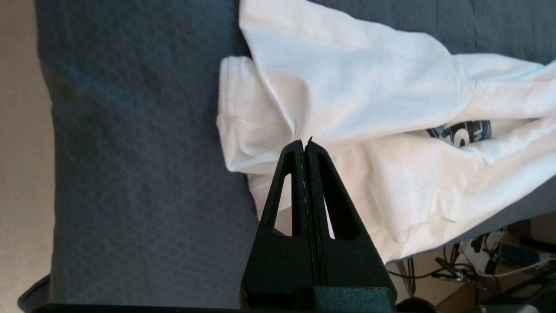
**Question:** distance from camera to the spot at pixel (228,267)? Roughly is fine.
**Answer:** around 21 centimetres

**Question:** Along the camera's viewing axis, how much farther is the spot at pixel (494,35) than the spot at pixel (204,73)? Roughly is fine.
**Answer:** around 14 centimetres

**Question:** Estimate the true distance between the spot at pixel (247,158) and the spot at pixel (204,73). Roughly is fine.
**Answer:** around 6 centimetres

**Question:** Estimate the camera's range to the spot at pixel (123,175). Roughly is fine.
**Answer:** around 18 centimetres

